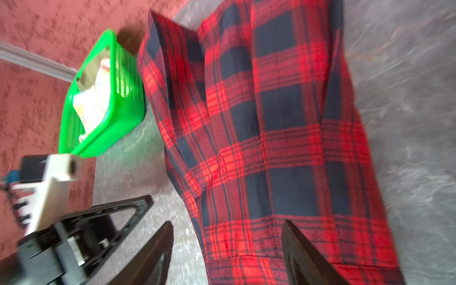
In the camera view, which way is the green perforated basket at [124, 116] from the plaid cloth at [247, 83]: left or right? left
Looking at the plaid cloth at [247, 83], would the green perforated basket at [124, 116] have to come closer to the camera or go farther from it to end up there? closer
